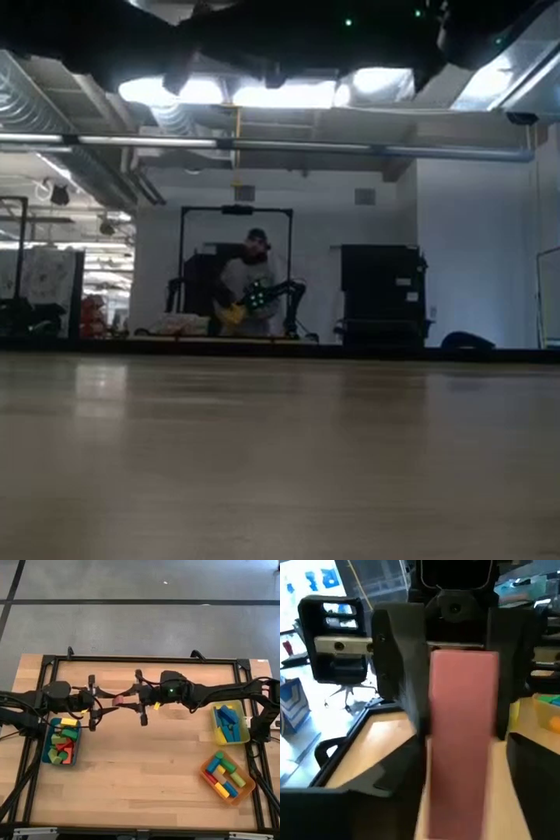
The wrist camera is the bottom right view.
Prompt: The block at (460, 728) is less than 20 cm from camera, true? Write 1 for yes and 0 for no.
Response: 1

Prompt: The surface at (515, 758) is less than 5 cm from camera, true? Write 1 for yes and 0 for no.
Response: 0

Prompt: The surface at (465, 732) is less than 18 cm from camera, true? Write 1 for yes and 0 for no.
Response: 1

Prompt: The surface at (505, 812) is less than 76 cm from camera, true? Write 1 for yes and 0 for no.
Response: 1

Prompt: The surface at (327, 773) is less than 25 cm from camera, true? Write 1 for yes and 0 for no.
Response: 0

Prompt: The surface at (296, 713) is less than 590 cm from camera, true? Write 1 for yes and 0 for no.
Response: 1

